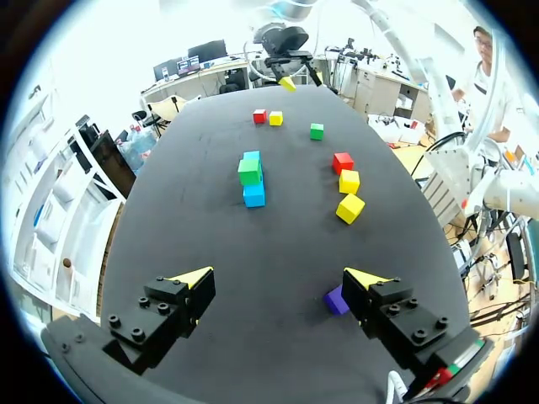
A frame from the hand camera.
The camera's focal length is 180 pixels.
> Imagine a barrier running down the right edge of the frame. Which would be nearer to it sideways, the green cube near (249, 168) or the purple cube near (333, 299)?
The purple cube
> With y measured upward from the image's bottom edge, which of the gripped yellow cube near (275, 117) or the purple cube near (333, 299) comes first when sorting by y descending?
The gripped yellow cube
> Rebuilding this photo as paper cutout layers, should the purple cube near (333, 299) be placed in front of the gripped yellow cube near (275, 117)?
Yes
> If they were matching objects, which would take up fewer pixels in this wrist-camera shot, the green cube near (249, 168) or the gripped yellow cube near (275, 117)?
The gripped yellow cube
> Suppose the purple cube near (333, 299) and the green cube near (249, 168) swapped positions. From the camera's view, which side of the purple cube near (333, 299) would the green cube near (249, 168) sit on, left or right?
Right
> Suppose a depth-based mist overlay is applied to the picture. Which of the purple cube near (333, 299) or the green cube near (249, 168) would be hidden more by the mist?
The green cube
